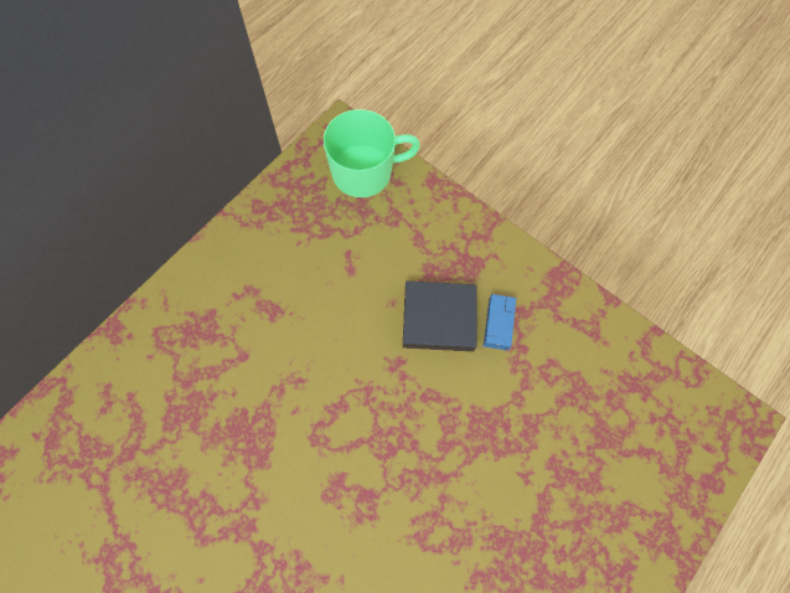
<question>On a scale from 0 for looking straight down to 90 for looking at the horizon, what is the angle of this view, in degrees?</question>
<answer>20°.</answer>
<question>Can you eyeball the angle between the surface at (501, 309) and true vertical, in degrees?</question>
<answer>90°.</answer>
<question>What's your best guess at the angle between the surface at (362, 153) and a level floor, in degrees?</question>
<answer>1°.</answer>
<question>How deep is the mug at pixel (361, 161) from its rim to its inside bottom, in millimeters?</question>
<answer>71 mm.</answer>
